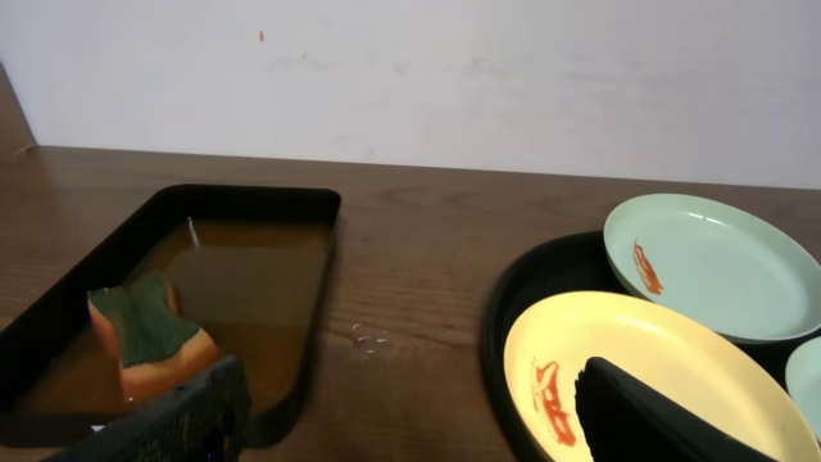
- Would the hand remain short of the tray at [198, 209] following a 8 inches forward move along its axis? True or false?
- true
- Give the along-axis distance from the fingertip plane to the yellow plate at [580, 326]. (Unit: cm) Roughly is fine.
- 20 centimeters
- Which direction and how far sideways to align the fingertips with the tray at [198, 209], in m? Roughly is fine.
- 0.23 meters to the left
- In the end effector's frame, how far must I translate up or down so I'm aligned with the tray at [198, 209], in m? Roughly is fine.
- 0.10 meters down
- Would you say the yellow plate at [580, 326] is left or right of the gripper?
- right
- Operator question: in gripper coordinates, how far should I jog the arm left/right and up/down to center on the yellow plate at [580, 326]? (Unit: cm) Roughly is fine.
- 13 centimeters to the right and 14 centimeters down
